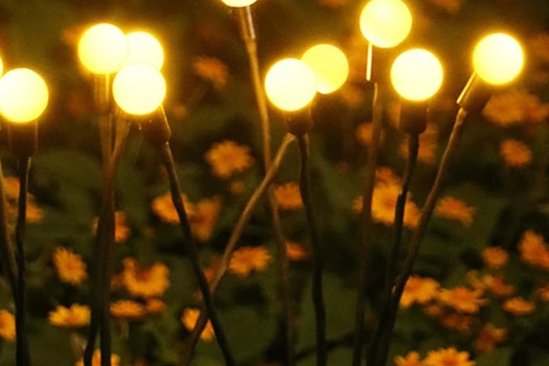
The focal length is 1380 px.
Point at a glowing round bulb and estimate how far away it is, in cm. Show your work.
Pixel: (22, 95)
Endpoints: (19, 122), (24, 67)
Span in the image = sqrt((24 - 19)^2 + (122 - 67)^2) = 55 px
Real span ≈ 3.0 cm
Distance = focal length * real span / span in the image = 1380 * 3.0 / 55 = 75.3 cm
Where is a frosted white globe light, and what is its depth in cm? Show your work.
Pixel: (290, 84)
Endpoints: (286, 58), (294, 110)
Span in the image = sqrt((294 - 286)^2 + (110 - 58)^2) = 53 px
Real span ≈ 2.9 cm
Distance = focal length * real span / span in the image = 1380 * 2.9 / 53 = 75.5 cm
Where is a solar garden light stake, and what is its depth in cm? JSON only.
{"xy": [379, 34], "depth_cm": 81.0}
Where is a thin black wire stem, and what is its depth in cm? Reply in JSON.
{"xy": [104, 349], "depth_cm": 79.9}
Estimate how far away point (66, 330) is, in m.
1.149
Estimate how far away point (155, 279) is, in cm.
117.9
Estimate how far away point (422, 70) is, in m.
0.761
